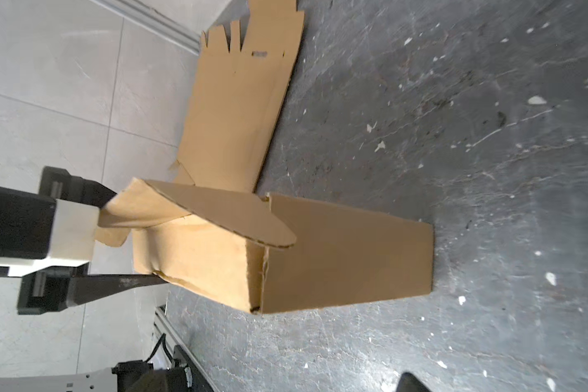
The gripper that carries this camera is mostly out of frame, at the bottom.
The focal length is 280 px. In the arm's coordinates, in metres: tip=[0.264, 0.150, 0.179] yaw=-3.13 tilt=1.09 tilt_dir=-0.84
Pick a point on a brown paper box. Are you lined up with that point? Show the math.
Brown paper box: at (347, 252)
Spot straight below the gripper: (463, 342)
Gap right in the image ≈ -0.011 m
Gap up in the image ≈ 0.050 m
Image right, in the arm's axes = (cos(yaw), sin(yaw)) = (cos(-3.13), sin(-3.13)) = (-1.000, -0.012)
Image up, in the arm's axes = (-sin(yaw), cos(yaw)) = (0.012, -1.000)
Move = gap right × image right + gap up × image up = -0.011 × (-1.000, -0.012) + 0.050 × (0.012, -1.000) = (0.012, -0.050) m
Goal = tip + move = (0.264, 0.150) + (0.012, -0.050) = (0.276, 0.100) m
Distance to move = √(0.012² + (-0.050)²) = 0.051 m
Lined up (within 0.02 m)? 0.051 ≥ 0.02, so no
